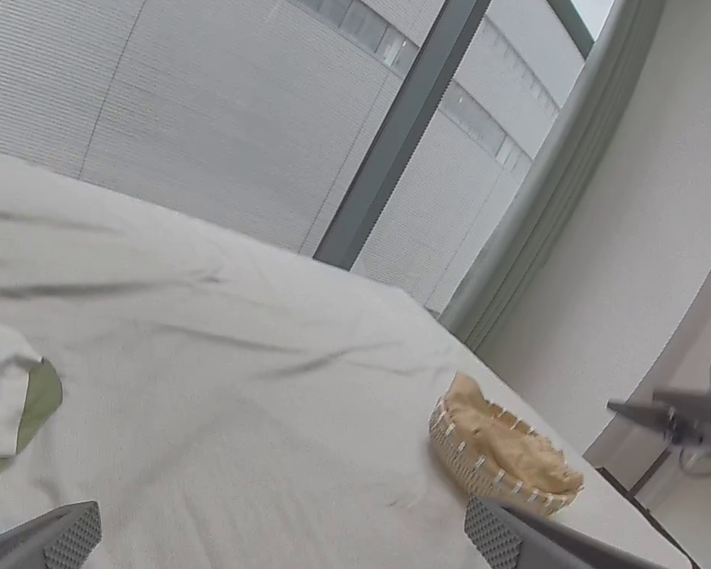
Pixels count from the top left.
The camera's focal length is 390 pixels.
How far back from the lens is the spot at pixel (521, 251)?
1.938 metres
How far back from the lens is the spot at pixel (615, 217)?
1.881 metres
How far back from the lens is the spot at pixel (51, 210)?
0.613 metres
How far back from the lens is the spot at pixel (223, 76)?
1.117 metres
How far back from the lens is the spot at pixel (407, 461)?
0.548 metres
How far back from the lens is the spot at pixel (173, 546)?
0.251 metres
